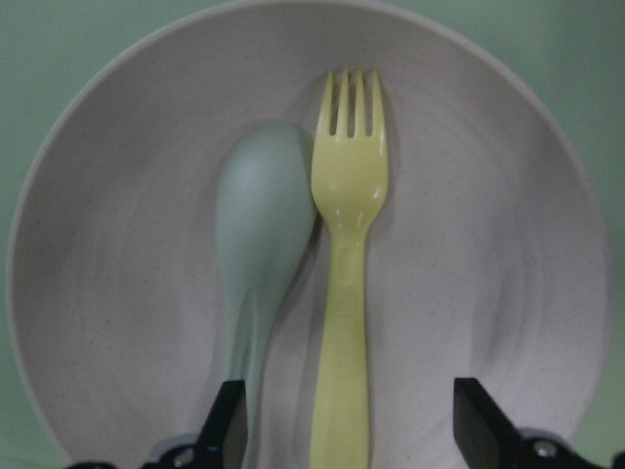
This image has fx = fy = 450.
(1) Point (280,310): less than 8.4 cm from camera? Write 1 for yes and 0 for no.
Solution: 0
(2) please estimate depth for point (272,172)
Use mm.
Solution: 159 mm
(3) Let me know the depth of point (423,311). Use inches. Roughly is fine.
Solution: 7 in
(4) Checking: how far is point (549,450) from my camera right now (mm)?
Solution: 104 mm
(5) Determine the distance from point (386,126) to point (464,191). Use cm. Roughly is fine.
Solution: 4 cm
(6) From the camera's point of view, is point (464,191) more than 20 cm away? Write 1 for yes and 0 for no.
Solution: 0
